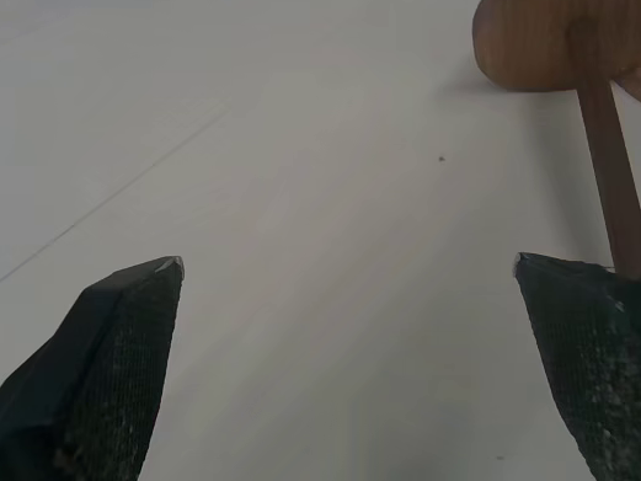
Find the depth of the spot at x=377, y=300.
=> 195 mm
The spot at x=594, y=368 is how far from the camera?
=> 76 mm
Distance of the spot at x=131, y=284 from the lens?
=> 78 mm
